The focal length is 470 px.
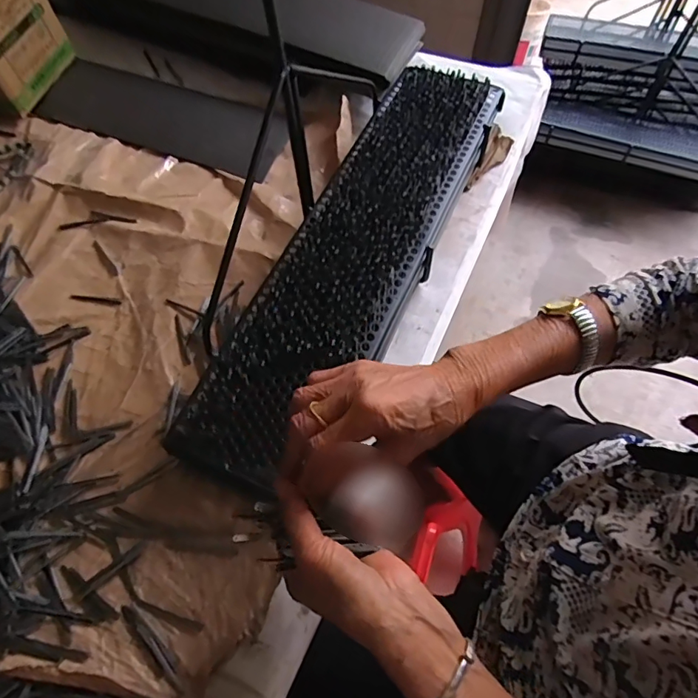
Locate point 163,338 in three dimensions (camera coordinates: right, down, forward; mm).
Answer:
(-214, -12, 545)

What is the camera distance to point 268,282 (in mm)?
506

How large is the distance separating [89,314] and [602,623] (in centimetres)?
59.6

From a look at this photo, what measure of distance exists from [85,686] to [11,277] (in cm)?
46.9

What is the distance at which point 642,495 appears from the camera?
37.7 cm

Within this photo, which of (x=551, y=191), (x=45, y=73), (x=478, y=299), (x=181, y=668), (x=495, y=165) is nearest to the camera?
(x=181, y=668)

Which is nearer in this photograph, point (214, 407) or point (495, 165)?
point (214, 407)

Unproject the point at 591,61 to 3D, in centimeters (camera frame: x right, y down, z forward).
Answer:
(68.1, -81.0, 132.9)

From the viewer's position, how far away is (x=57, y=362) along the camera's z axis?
53.6cm

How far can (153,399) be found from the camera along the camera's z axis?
0.514 m

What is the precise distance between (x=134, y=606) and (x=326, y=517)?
0.694ft

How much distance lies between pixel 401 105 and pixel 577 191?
1.045m

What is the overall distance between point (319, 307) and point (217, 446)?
162mm

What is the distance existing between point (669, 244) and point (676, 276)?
49.27 inches

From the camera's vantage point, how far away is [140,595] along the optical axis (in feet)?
1.390

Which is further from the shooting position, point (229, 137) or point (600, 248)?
point (600, 248)

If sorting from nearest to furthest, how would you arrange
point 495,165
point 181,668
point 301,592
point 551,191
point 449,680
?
point 449,680 → point 301,592 → point 181,668 → point 495,165 → point 551,191

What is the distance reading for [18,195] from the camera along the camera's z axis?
650 millimetres

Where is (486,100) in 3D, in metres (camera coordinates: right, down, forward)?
(0.183, -0.332, 0.632)

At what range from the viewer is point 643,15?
4.396 feet

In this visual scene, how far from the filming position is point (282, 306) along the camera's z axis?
1.545 feet

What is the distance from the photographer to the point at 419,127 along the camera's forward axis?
0.597 metres

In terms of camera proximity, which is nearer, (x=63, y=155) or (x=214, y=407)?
(x=214, y=407)
